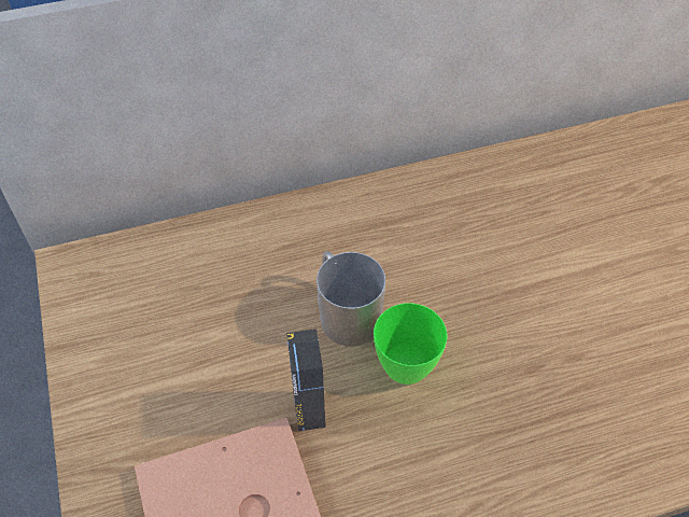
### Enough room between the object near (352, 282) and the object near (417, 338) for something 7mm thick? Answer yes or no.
yes

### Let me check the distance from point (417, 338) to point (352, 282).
approx. 123mm

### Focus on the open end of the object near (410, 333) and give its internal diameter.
approx. 93mm

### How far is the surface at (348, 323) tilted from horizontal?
approx. 89 deg

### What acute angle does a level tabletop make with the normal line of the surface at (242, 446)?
approx. 90 deg

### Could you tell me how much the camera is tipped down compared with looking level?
approx. 53 deg

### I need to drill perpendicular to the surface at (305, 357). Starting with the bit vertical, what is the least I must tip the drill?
approx. 0 deg

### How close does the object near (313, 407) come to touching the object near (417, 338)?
approx. 78mm

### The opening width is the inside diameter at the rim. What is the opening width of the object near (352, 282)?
approx. 89mm

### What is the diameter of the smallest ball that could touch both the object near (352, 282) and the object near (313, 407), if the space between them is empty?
approx. 74mm

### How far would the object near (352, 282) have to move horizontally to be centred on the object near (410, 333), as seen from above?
approx. 105mm

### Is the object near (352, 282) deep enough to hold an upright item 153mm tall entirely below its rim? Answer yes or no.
no

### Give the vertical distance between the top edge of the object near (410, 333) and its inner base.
approx. 78mm

